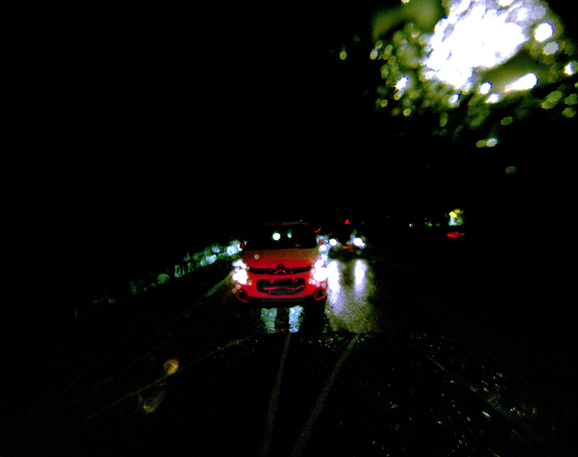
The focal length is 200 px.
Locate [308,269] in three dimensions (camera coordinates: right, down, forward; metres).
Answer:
(0.32, 0.69, 3.65)

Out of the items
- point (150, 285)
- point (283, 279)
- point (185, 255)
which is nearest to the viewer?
point (283, 279)

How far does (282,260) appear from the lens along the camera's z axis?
3.90 meters

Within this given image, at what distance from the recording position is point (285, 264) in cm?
380

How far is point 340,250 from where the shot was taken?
11154mm

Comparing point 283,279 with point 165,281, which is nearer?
point 283,279

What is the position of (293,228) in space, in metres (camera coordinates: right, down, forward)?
(0.08, -0.05, 5.11)

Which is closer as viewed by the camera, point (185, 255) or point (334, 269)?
point (185, 255)

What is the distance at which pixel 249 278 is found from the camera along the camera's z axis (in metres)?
3.49

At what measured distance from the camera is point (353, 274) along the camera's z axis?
23.4 ft

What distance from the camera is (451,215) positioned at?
6866 cm

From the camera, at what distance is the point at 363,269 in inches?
312

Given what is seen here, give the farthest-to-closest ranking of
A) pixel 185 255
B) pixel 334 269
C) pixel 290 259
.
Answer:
pixel 334 269 > pixel 185 255 > pixel 290 259

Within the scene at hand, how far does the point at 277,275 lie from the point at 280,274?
0.09 m

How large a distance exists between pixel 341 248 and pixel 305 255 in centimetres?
755

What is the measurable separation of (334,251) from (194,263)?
23.7 feet

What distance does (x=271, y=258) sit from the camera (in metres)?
4.03

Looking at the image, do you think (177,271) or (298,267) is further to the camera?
(177,271)

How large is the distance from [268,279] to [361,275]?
4597mm

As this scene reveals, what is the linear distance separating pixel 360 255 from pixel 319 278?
8.23m

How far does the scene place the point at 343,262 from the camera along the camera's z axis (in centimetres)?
1110

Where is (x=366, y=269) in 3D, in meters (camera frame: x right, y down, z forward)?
(2.93, 1.49, 7.80)

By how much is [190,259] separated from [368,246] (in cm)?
1454
